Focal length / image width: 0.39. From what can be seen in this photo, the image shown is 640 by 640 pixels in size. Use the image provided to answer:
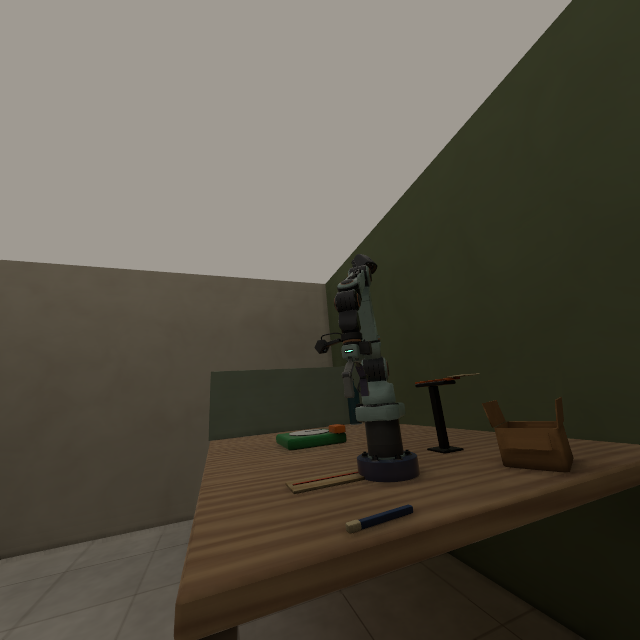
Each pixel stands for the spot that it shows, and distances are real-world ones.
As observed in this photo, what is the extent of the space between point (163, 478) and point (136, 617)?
1248 millimetres

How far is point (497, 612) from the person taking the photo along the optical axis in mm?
1169

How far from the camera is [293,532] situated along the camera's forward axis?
468mm

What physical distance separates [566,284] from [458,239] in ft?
2.06

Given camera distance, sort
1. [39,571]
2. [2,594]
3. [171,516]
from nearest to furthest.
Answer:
[2,594]
[39,571]
[171,516]

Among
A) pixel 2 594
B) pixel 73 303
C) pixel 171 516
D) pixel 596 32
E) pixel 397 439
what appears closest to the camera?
pixel 397 439

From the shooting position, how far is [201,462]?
2.58m

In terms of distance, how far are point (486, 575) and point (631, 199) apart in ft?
5.86

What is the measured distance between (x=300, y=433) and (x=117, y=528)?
213.2 cm

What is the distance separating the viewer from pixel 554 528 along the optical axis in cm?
111.5

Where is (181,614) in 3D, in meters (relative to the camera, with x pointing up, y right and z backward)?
(-0.351, -0.165, -0.325)

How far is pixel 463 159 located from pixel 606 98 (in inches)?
25.05

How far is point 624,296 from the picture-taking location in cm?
93.8

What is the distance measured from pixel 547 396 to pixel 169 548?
8.374 feet

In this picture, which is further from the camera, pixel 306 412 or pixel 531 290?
pixel 306 412

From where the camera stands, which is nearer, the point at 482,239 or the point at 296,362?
the point at 482,239

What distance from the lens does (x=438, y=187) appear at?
176.0 cm

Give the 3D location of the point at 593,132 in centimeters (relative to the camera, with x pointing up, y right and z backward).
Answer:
(70.8, 103.3, -102.8)

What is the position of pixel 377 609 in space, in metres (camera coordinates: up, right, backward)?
(-1.318, 0.262, -1.239)

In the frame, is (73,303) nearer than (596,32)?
No

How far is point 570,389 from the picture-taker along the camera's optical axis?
42.36 inches

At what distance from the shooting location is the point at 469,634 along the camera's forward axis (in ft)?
3.53

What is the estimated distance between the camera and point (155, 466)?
2.45 meters
